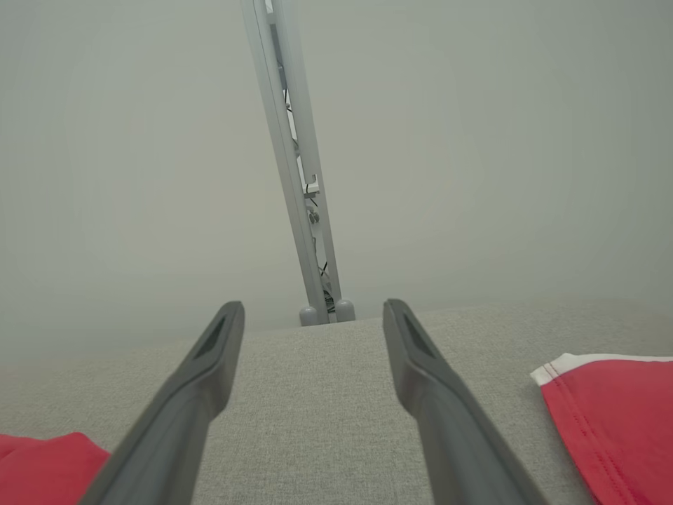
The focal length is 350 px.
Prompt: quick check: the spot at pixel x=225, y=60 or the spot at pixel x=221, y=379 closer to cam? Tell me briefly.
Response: The spot at pixel x=221, y=379 is in front.

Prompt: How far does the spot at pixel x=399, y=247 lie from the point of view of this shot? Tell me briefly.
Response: Depth: 68.0 cm.

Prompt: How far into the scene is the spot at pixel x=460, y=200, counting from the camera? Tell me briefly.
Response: Close to 64.7 cm.

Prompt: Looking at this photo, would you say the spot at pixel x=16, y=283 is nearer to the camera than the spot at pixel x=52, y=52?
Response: No.

